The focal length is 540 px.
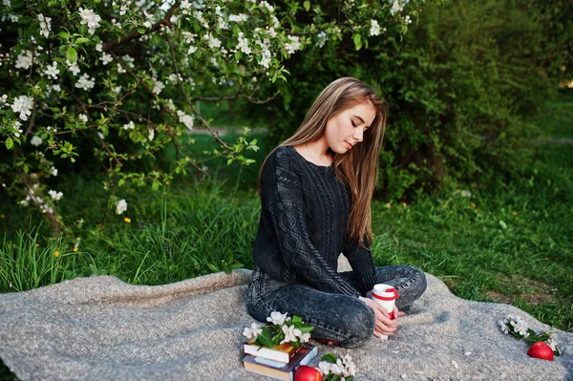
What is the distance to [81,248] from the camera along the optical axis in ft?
12.2

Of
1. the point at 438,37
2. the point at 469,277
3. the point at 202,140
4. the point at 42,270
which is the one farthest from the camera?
the point at 202,140

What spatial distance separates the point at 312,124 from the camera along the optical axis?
2703mm

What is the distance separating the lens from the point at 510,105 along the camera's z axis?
5.94m

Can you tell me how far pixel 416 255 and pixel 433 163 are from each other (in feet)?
5.73

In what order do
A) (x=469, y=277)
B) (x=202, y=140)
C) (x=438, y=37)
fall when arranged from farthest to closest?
(x=202, y=140), (x=438, y=37), (x=469, y=277)

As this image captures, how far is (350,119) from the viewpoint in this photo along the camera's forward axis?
2.62 m

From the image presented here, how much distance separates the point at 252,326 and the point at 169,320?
576mm

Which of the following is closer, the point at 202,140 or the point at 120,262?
the point at 120,262

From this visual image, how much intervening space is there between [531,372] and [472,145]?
3.61 meters

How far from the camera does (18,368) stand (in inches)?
81.6

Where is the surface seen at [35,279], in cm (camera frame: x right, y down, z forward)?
(-138, 49, 299)

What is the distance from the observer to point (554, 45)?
20.0 ft

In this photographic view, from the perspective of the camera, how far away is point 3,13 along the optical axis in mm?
2838

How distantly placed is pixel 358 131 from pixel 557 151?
20.7 feet

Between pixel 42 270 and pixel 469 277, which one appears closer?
pixel 42 270

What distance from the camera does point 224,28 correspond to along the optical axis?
3.23 metres

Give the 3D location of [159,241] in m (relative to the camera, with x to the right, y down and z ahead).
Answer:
(-0.85, 0.34, 3.65)

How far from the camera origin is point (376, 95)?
8.77 feet

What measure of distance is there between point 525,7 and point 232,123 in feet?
12.8

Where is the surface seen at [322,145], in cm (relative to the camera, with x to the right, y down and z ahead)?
(18, -23, 277)

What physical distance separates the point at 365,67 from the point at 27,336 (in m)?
4.01

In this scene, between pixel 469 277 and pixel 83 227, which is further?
pixel 83 227
